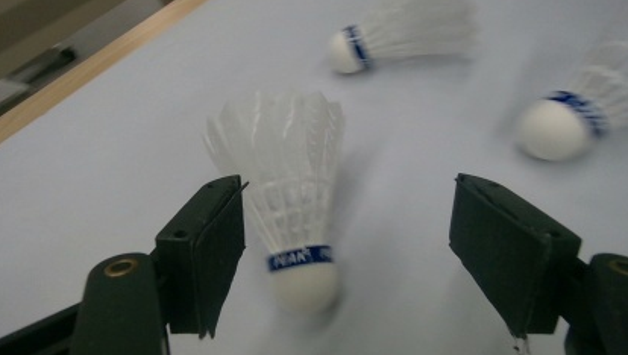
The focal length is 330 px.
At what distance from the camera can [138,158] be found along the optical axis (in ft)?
0.68

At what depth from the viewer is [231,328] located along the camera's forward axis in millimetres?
135

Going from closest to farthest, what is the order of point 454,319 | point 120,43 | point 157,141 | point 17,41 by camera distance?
point 454,319
point 157,141
point 120,43
point 17,41

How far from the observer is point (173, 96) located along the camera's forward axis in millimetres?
238

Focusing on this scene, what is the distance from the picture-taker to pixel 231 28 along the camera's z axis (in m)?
0.28

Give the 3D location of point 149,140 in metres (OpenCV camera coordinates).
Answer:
(-0.108, -0.025, 0.216)

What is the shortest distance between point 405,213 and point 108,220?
0.16 metres

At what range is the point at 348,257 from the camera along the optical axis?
14.2cm

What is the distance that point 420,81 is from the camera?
0.634ft

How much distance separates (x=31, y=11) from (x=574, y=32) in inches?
53.60

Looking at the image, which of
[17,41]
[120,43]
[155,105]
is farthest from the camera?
[17,41]

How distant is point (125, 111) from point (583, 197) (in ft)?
0.91

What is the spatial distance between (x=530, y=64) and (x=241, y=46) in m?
0.20

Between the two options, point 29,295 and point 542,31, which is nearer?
point 29,295

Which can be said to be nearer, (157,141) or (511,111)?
(511,111)

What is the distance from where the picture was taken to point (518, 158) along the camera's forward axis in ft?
0.50

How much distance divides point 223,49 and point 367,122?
5.74 inches

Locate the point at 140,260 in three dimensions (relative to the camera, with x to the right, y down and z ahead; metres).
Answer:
(-0.035, 0.017, 0.066)

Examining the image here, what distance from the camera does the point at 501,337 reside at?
0.373 ft

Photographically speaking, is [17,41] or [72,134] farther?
[17,41]

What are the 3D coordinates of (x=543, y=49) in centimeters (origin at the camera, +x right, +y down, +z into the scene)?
(13.1, -7.3, 18.7)

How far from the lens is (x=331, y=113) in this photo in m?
0.15

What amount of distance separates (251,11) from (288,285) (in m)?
0.25
